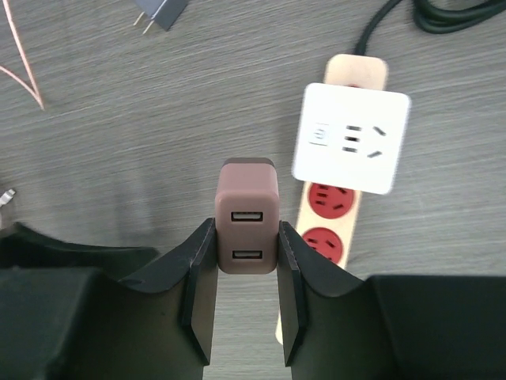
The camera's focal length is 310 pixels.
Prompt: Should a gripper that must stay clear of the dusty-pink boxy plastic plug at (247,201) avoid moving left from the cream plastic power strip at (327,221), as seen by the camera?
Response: Yes.

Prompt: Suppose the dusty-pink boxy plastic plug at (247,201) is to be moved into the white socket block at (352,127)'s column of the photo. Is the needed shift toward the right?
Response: Yes.

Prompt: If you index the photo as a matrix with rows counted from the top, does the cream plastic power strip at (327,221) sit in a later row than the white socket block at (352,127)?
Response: Yes.

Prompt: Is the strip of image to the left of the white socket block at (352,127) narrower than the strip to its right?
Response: No.

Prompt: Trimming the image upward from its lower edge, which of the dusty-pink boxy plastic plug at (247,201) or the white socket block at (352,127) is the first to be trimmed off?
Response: The dusty-pink boxy plastic plug.

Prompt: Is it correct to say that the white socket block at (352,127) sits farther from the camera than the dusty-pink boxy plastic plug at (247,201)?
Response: Yes.

